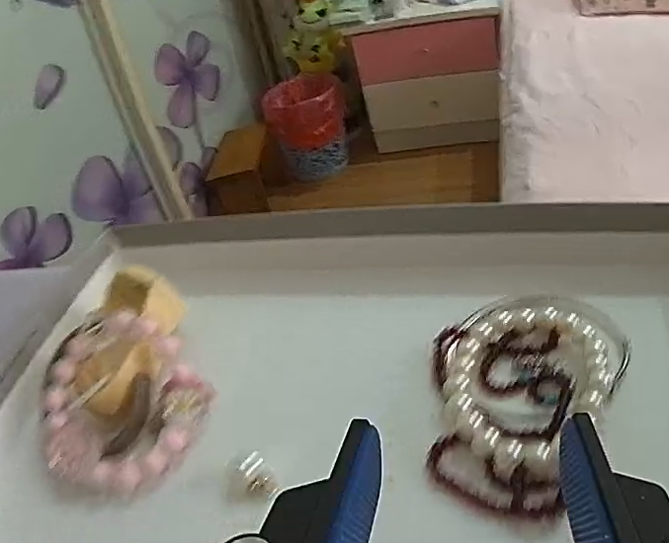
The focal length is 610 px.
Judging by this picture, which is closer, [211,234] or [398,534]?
[398,534]

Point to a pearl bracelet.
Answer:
[531, 389]

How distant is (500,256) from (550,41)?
1.240 metres

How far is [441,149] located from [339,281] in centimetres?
169.3

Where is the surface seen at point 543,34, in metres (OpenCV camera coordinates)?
(0.491, -0.590, 1.352)

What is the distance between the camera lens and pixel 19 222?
1147mm

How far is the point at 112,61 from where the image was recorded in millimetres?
1398

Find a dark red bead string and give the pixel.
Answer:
(493, 499)

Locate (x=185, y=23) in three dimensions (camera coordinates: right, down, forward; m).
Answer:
(-0.476, -0.731, 1.694)

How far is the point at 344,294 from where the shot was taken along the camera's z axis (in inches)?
11.69

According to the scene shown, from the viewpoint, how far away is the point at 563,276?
0.854 feet

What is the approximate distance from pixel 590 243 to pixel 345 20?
5.429 ft

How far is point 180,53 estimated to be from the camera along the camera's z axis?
1681 mm

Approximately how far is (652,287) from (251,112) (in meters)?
1.988

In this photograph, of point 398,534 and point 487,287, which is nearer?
point 398,534

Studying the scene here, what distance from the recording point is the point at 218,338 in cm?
30.0

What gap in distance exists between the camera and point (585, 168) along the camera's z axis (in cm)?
88.1

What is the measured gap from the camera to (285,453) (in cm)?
23.3

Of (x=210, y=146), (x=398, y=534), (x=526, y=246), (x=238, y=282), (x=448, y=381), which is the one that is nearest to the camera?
(x=398, y=534)
